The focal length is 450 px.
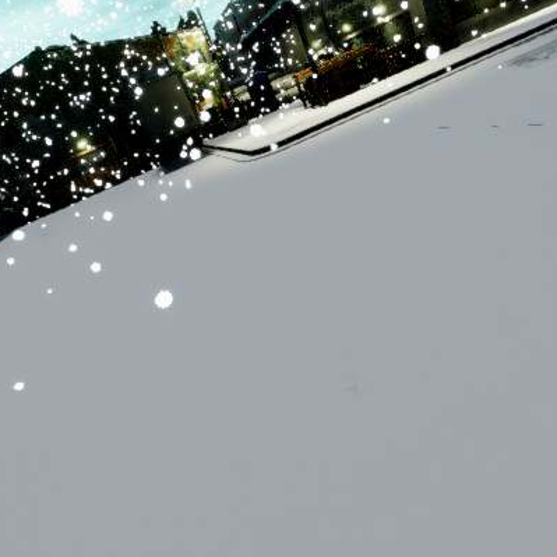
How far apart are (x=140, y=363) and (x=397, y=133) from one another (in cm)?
793

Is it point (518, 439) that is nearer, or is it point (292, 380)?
point (518, 439)

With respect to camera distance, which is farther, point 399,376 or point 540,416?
point 399,376

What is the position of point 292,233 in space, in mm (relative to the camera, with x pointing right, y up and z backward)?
(199, 662, -6488)

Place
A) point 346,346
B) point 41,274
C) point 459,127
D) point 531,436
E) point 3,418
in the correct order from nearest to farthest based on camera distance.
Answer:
point 531,436
point 346,346
point 3,418
point 459,127
point 41,274

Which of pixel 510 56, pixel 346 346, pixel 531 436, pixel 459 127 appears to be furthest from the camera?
pixel 510 56

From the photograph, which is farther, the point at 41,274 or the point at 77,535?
the point at 41,274

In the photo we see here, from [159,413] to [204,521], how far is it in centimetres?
127

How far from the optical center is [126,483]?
311 centimetres

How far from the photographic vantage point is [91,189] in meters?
35.2

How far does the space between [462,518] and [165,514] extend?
5.52 feet

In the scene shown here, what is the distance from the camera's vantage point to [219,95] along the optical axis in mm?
35454

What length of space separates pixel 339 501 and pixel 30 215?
114 feet

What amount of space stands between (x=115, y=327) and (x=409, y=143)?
6.43 metres

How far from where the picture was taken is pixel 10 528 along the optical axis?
3161 millimetres

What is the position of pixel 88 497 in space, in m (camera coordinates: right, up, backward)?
(-1.31, -1.50, -3.13)

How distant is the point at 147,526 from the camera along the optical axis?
2.70 meters

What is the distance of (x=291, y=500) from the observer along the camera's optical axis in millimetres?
2492

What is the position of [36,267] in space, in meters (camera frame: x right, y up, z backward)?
(-6.65, 0.33, -12.20)

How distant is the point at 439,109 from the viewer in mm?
10580

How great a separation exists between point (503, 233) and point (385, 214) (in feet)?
5.90

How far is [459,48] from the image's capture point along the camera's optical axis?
19.8 meters

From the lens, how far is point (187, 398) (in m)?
3.74
